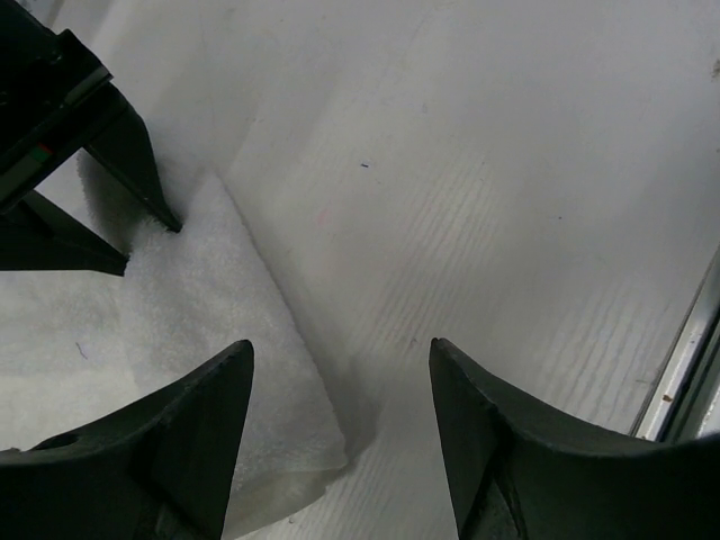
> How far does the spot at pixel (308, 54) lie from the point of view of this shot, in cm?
approx. 25.3cm
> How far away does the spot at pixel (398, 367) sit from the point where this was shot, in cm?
approx. 20.8cm
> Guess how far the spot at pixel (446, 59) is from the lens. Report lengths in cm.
approx. 22.9cm
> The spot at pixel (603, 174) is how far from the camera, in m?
approx. 0.198m
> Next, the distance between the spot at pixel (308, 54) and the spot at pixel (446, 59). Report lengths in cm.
approx. 8.0cm
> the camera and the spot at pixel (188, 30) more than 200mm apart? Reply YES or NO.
YES
